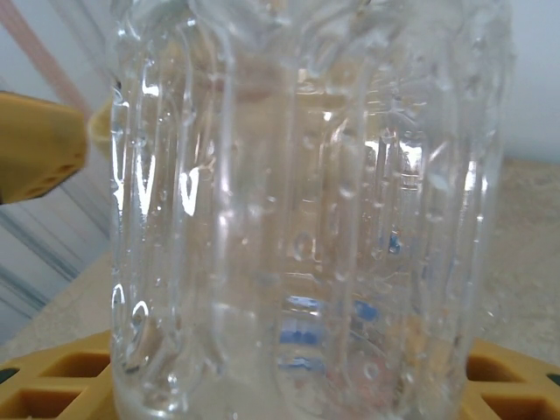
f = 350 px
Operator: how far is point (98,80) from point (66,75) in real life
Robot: Roughly 57 mm.
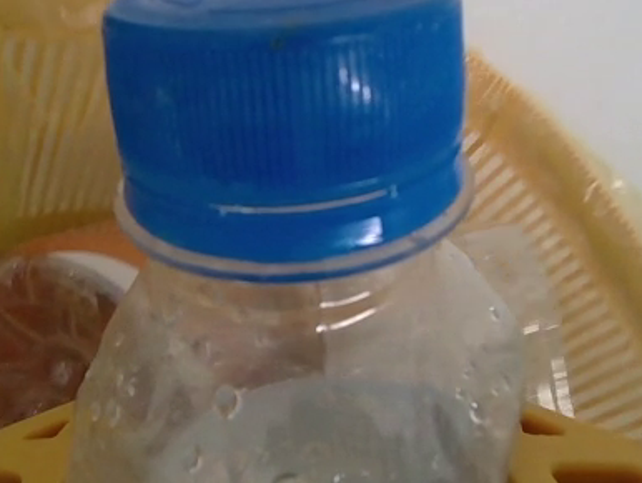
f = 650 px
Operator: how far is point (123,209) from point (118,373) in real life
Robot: Roughly 19 mm.
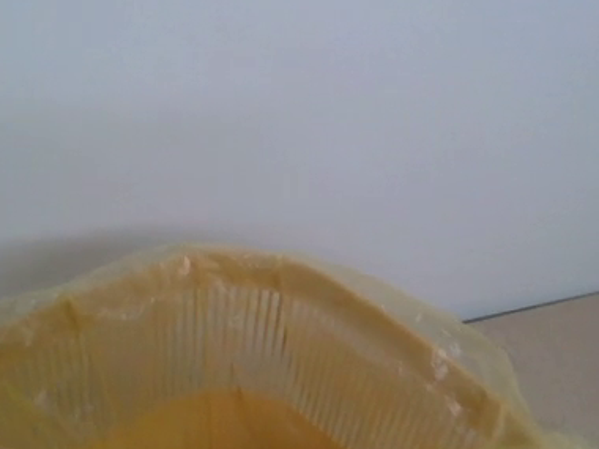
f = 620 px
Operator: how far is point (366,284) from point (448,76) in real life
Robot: Roughly 301 mm.
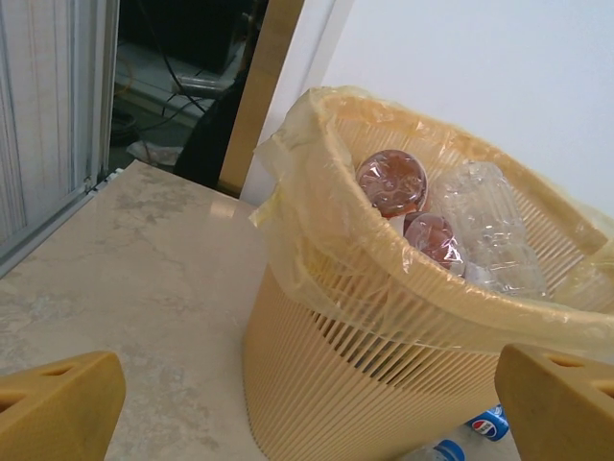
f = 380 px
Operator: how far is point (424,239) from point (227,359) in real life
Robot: Roughly 305 mm.
